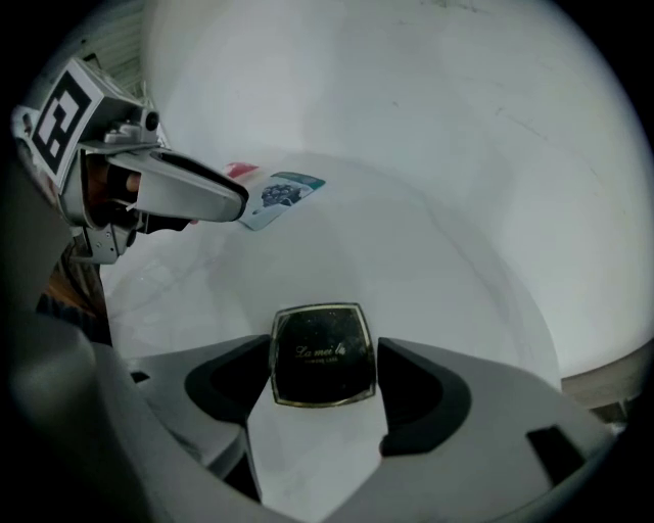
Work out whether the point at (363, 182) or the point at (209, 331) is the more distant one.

The point at (363, 182)

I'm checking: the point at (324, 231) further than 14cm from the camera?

Yep

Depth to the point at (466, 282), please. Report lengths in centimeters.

Approx. 12.5cm

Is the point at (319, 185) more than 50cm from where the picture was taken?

Nope

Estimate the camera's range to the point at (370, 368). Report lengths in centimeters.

Approx. 9.1cm

